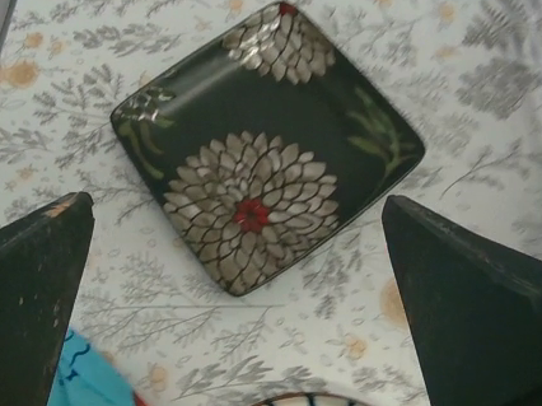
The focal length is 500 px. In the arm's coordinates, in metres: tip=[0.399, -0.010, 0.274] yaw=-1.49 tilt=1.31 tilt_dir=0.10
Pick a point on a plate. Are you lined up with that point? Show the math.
Plate: pixel (261, 141)
Going straight down, the gripper lands at: (256, 307)
Offset right in the picture: about 0.004 m
Offset up in the picture: about 0.129 m
Picture right, in the arm's axes = (cos(yaw), sin(yaw)) = (cos(-1.49), sin(-1.49)) = (0.081, -0.997)
Picture up, in the arm's axes = (-sin(yaw), cos(yaw)) = (0.997, 0.081)
Move = offset right * picture right + offset up * picture up = 0.004 * (0.081, -0.997) + 0.129 * (0.997, 0.081) = (0.129, 0.006) m
Target = tip + move = (0.399, -0.010) + (0.129, 0.006) = (0.528, -0.004) m
Distance to move = sqrt(0.129^2 + 0.006^2) = 0.129 m
Lined up (within 0.02 m)? 0.129 >= 0.02, so no
